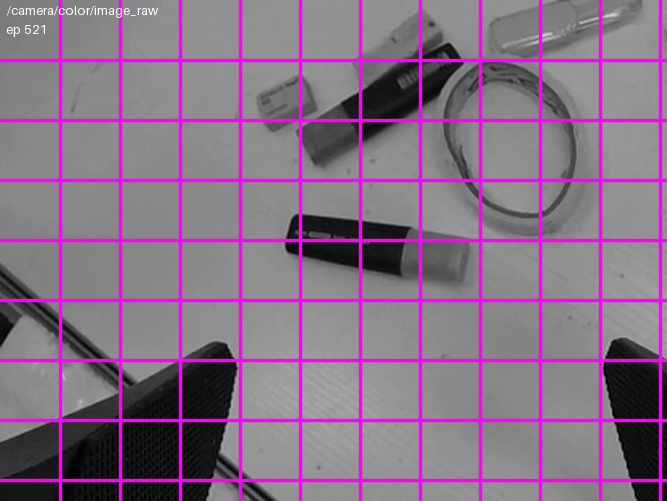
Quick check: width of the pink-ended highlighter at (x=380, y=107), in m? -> 0.025 metres
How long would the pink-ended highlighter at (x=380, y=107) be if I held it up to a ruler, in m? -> 0.104 metres
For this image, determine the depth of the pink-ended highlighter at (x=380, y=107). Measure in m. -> 0.365 metres
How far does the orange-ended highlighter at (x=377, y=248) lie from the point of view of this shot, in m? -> 0.343 metres
